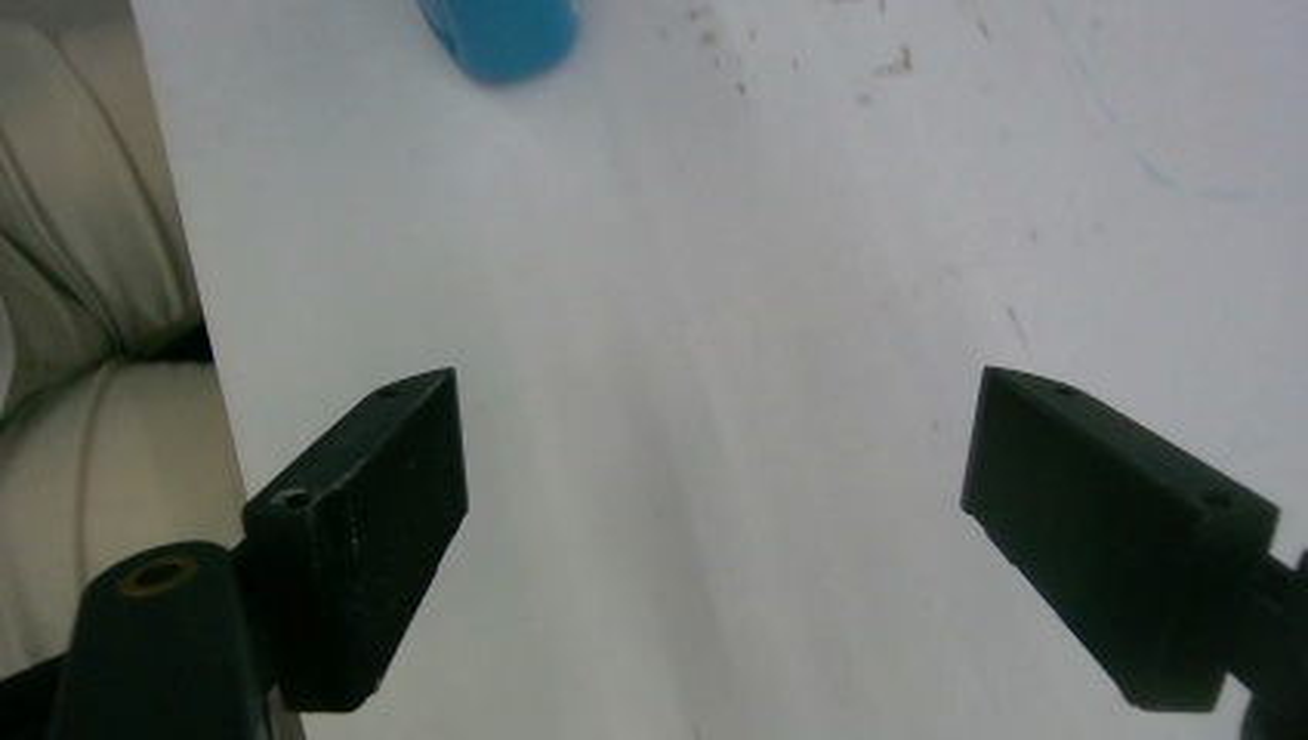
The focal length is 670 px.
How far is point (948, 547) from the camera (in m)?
0.197
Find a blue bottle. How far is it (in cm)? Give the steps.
Position in the image: (507, 38)
Endpoints: (442, 41), (572, 41)
Size in pixels = 572 - 442 = 130 px
Physical size ≈ 4.1 cm
Depth = focal length × physical size / size in pixels = 670 × 4.1 / 130 = 21.1 cm
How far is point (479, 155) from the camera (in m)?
0.219
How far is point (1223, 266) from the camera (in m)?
0.214
